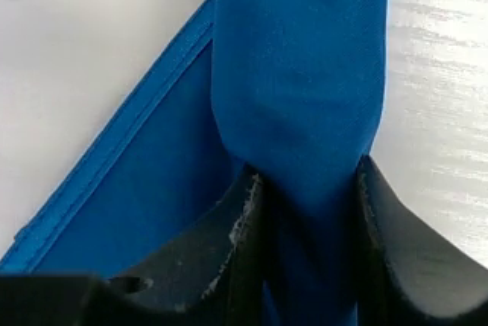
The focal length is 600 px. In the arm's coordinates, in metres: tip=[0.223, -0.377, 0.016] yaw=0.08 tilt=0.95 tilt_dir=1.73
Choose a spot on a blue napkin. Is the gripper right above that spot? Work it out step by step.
Blue napkin: at (268, 83)
Going straight down, the gripper lands at: (308, 171)
Error right in the picture ≈ -0.007 m
Error up in the picture ≈ 0.022 m
Picture right, in the arm's axes = (cos(yaw), sin(yaw)) = (cos(0.08), sin(0.08)) = (0.997, 0.080)
Picture up, in the arm's axes = (-sin(yaw), cos(yaw)) = (-0.080, 0.997)
Move = error right × picture right + error up × picture up = -0.007 × (0.997, 0.080) + 0.022 × (-0.080, 0.997) = (-0.009, 0.021) m
Goal = tip + move = (0.223, -0.377) + (-0.009, 0.021) = (0.214, -0.356) m
Distance to move = √((-0.009)² + 0.021²) = 0.023 m
Lined up (within 0.02 m)? 0.023 ≥ 0.02, so no
